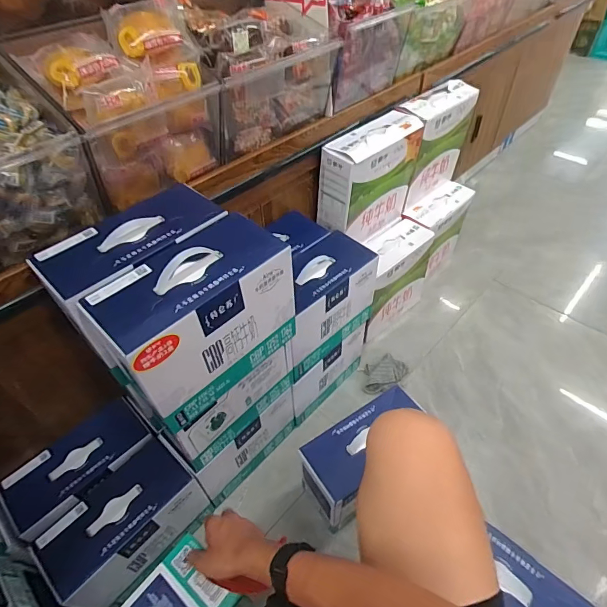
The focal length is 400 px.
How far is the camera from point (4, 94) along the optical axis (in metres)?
0.57

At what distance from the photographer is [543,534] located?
854 mm

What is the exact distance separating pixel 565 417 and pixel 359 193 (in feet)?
2.50

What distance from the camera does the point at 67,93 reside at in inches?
21.70

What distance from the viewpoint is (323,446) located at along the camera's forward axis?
81.0 centimetres

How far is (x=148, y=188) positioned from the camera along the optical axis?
682 millimetres

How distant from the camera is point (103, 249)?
22.76 inches

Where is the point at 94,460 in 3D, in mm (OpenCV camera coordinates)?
(-429, 322, 832)

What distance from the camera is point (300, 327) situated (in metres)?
0.80

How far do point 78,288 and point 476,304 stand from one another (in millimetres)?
1143

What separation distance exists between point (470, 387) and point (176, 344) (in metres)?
0.84

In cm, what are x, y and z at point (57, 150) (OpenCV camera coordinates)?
(-32.3, -20.1, 53.1)

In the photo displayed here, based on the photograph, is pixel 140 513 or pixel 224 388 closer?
pixel 224 388

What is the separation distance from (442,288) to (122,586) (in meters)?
1.16

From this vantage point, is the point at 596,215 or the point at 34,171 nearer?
the point at 34,171

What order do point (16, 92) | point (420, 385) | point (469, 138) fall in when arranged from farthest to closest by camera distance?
point (469, 138), point (420, 385), point (16, 92)

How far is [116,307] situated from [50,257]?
6.17 inches

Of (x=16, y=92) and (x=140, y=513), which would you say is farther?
(x=140, y=513)

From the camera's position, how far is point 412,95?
1073mm

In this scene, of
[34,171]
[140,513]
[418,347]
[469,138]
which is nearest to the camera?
[34,171]

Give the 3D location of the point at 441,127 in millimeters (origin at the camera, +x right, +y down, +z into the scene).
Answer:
(359, -456, 1050)

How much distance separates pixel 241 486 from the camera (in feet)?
3.16

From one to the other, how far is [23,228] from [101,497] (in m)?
0.52
